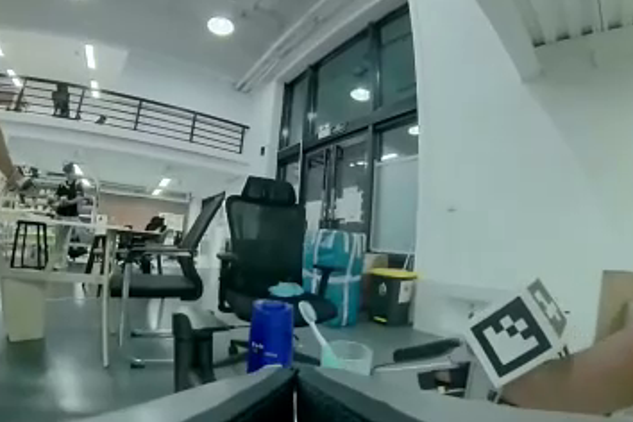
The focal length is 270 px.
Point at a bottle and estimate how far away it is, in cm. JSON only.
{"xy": [272, 333], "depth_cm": 30.5}
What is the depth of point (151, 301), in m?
2.624
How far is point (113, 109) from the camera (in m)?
4.586
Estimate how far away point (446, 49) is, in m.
2.369
